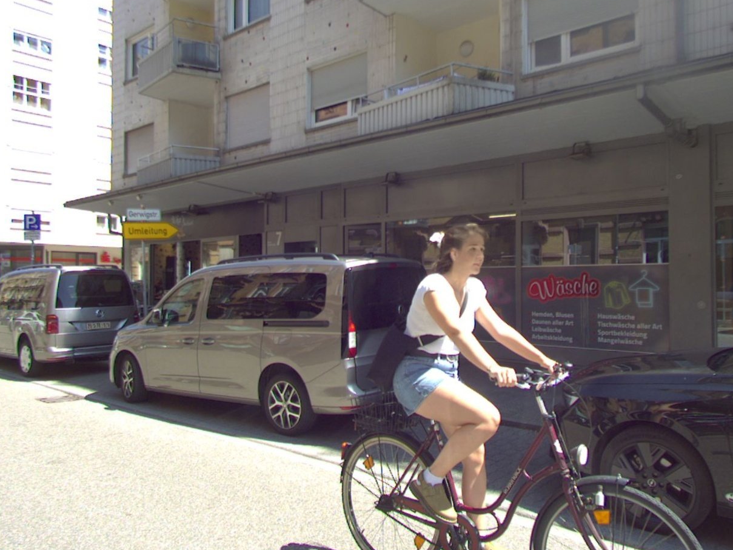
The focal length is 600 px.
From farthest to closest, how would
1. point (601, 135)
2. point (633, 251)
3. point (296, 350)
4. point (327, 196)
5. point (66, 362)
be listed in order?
1. point (633, 251)
2. point (327, 196)
3. point (66, 362)
4. point (601, 135)
5. point (296, 350)

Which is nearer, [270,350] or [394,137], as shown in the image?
[270,350]

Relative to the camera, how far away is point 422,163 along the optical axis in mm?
10717

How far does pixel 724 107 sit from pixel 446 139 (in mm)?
3659

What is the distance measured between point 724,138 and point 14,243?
29338 millimetres

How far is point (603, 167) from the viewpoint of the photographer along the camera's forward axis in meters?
9.08

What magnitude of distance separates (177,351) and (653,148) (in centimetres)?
701

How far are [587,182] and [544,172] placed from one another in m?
0.73

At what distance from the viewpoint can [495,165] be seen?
10.3 metres

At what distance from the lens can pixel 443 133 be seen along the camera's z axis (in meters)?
8.96

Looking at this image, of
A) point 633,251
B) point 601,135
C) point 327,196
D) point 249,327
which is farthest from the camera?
point 633,251

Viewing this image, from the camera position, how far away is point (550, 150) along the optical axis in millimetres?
9612

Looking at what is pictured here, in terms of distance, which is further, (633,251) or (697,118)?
(633,251)

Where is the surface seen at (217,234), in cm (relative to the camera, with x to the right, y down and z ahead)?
(-383, -101, 1555)

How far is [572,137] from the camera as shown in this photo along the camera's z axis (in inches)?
353

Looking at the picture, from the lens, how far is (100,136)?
31.4 metres

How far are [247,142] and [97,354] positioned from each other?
6329mm

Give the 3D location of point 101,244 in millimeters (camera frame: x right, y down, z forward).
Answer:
(-13764, -1541, 31376)

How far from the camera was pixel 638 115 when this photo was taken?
26.2ft

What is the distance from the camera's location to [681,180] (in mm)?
8377

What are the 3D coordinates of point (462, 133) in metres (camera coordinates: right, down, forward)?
(1.43, -2.04, 8.97)

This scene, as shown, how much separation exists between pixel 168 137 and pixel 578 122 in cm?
1166

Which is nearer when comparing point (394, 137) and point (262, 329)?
point (262, 329)
